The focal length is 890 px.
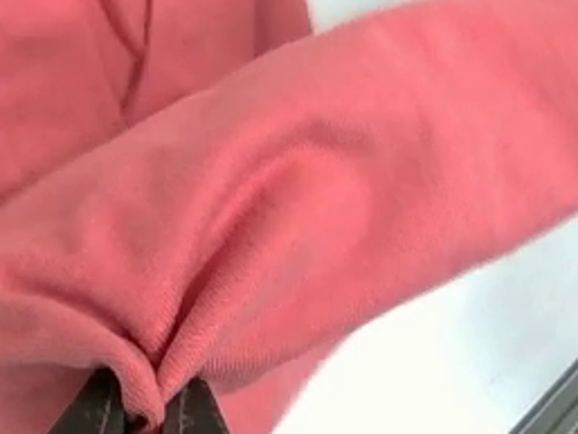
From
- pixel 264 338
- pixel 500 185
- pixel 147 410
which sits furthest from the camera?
pixel 500 185

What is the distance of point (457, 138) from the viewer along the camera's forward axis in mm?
171

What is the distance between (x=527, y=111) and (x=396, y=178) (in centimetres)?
3.4

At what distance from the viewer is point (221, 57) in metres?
0.317

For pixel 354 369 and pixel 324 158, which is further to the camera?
pixel 354 369

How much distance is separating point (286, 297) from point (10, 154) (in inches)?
5.75

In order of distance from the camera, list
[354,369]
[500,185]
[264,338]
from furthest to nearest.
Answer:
1. [354,369]
2. [500,185]
3. [264,338]

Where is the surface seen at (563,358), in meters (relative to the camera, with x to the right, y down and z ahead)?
(0.160, 0.084, 0.533)

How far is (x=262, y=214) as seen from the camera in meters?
0.150

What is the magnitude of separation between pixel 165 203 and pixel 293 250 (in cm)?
2.3

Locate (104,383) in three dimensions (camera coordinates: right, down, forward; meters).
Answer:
(-0.028, 0.026, 0.132)

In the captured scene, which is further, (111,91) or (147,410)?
(111,91)

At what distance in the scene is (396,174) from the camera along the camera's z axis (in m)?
0.166

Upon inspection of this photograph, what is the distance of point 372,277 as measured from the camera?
0.526 ft

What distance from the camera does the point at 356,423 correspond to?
406mm

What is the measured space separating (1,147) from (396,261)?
0.148 meters

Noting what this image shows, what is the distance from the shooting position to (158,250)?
138mm

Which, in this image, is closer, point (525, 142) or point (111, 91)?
point (525, 142)

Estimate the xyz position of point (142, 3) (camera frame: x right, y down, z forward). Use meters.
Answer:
(-0.049, -0.070, 0.296)

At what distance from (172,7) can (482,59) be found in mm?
148

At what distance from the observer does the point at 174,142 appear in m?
0.164

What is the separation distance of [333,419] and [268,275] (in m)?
0.264

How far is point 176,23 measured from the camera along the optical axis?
1.000ft
